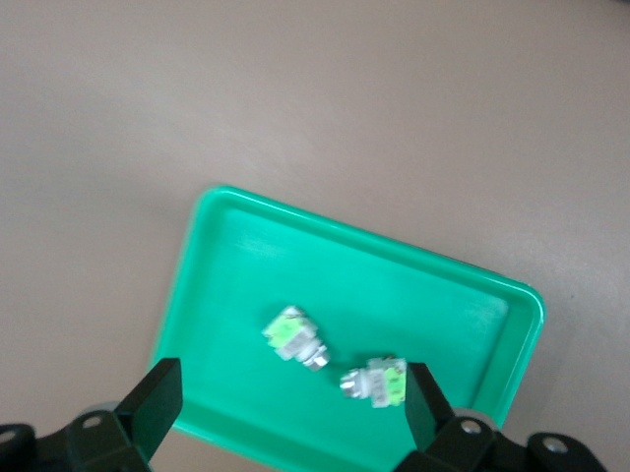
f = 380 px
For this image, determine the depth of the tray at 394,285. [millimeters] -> 375 millimeters.
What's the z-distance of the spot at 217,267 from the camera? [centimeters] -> 39.1 centimeters.
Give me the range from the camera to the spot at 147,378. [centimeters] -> 13.1 centimeters.
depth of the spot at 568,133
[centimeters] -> 34.8 centimeters.
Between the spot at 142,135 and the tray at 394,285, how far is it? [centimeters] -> 29.6 centimeters.
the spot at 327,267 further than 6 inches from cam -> Yes.
